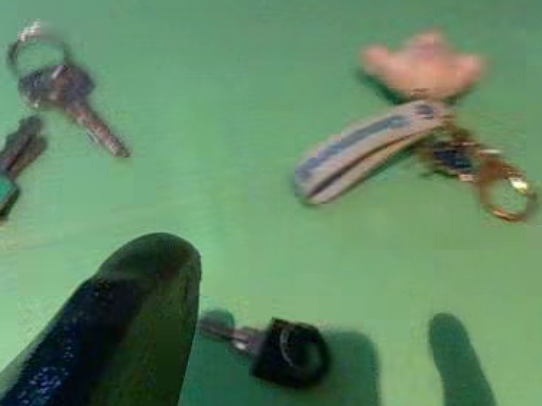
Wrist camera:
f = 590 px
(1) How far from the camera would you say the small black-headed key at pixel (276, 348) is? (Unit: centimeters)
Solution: 17.8 cm
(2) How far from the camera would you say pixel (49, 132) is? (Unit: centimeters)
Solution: 21.9 cm
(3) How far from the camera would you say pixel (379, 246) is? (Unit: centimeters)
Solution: 20.5 cm
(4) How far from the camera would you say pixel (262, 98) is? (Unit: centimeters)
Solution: 23.8 cm
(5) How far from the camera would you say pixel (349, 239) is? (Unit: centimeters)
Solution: 20.5 cm
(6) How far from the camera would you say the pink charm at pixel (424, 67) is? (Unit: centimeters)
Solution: 23.1 cm
